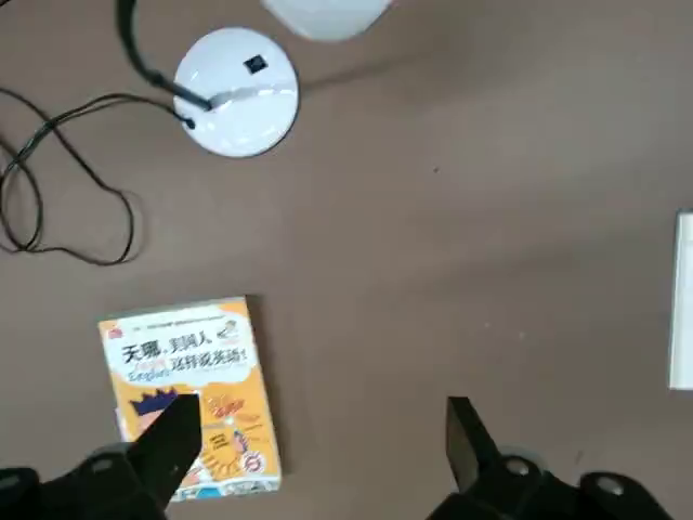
**Taking depth into account, what's the distance between the surface at (103, 377) and the surface at (519, 468) in metres? Tell me briefly.**
Close to 0.555 m.

**State how much farther from the camera the surface at (511, 306) is than the surface at (519, 468). Give it in metres. Tell me briefly.**
Around 0.406 m deeper.

**Give me the range from the camera to the surface at (59, 209). Give it in metres. Tell me briefly.**
Depth: 0.499 m.

